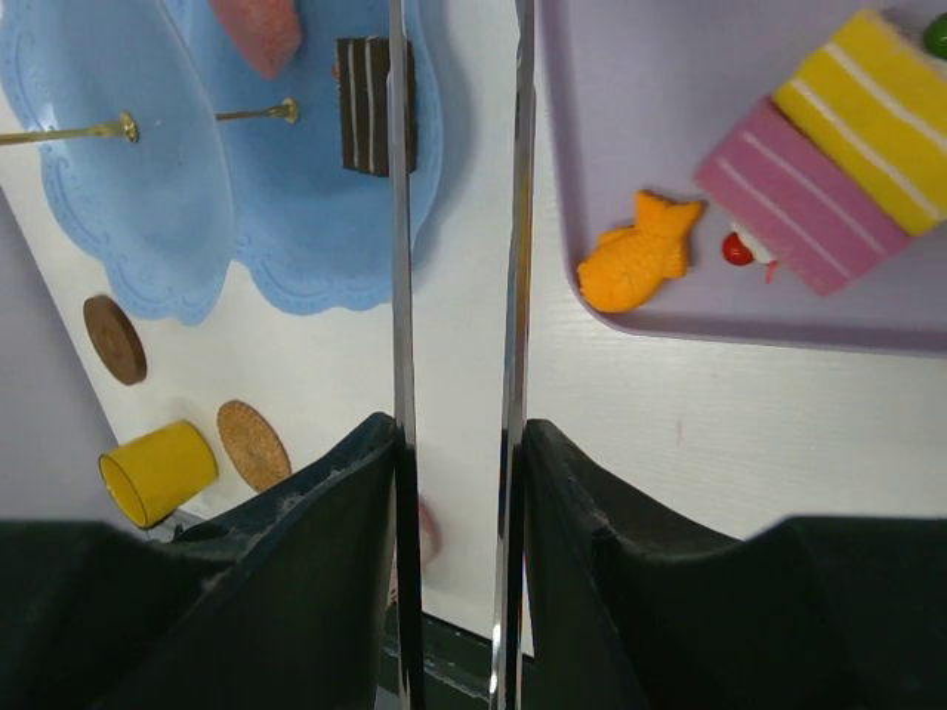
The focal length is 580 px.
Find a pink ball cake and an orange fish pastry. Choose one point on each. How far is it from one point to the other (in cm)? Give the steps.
Pink ball cake: pixel (767, 176), depth ≈ 19.3 cm
Orange fish pastry: pixel (639, 255), depth ≈ 24.7 cm
Offset across the image ≈ 3.2 cm
Depth offset = 24.7 − 19.3 = 5.4 cm
Distance = √(offset across the image² + depth offset²) = √(3.2² + 5.4²) = 6.3 cm
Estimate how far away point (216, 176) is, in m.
0.238
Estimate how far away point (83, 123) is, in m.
0.308
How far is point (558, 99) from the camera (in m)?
0.251
